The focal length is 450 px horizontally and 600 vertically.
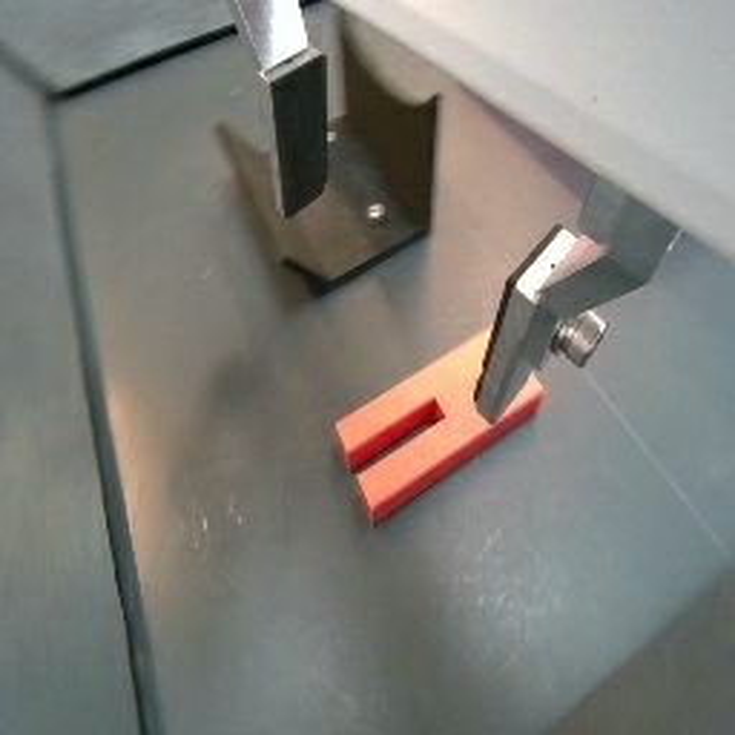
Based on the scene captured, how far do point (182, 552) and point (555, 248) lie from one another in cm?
19.5

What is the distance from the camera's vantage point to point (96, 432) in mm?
252

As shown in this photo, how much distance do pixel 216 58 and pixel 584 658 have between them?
1.512 feet

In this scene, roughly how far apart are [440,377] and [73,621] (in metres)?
0.185

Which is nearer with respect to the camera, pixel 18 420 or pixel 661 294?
pixel 18 420

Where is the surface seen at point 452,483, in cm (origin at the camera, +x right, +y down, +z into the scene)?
(4.7, 4.3, 22.6)

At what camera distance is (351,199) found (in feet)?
1.032

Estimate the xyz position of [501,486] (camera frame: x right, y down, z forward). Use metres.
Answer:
(0.071, 0.043, 0.223)

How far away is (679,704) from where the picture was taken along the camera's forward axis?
157 millimetres

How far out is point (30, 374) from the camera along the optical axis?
23.6cm

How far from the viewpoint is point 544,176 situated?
1.067ft

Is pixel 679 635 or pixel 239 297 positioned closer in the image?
pixel 679 635

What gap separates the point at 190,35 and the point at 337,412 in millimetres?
354

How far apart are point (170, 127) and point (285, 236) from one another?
0.188 metres

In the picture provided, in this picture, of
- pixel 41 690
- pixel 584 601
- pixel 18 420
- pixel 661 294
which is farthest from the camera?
pixel 661 294

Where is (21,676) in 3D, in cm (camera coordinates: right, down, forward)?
(-12.4, 8.4, 16.4)

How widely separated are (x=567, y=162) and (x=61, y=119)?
16.96 inches

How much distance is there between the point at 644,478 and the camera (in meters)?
0.220

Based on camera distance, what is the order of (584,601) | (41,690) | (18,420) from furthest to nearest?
(18,420), (584,601), (41,690)

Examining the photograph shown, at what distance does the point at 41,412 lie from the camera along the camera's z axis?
0.227 m

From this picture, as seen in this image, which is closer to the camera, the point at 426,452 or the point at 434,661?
the point at 434,661

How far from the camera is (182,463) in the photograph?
24.0cm

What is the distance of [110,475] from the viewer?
239mm
